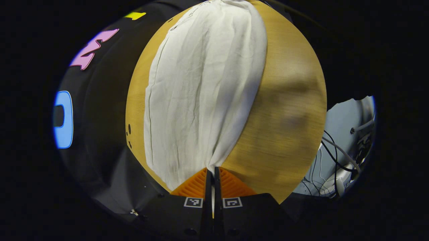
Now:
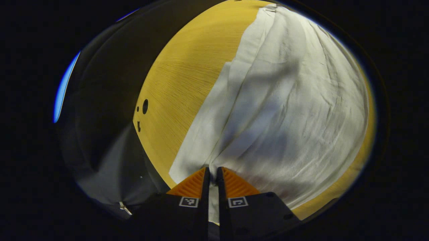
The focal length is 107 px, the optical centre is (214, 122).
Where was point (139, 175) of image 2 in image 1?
[143, 185]
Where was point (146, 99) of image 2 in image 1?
[129, 124]
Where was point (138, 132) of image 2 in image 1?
[131, 149]
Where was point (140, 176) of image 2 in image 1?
[144, 186]
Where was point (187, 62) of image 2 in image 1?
[138, 93]
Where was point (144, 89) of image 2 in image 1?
[127, 118]
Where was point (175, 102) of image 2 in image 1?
[138, 116]
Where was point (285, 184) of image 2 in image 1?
[172, 133]
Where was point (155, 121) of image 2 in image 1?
[135, 132]
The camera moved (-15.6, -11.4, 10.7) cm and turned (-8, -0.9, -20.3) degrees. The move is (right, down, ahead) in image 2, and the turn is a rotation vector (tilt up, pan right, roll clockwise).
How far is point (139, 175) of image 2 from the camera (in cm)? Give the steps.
Match in image 1: (143, 185)
Lens distortion: too large to triangulate
Depth ~ 37.6 cm
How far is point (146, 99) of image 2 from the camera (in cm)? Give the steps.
Match in image 1: (129, 124)
Lens distortion: too large to triangulate
Depth ~ 30.0 cm
